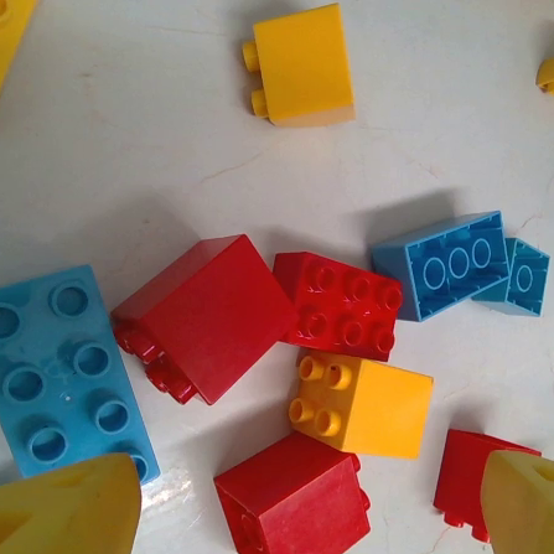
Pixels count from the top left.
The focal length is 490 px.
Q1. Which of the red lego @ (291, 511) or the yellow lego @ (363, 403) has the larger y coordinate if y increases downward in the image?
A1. the red lego

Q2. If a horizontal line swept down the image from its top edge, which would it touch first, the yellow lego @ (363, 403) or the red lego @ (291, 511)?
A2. the yellow lego

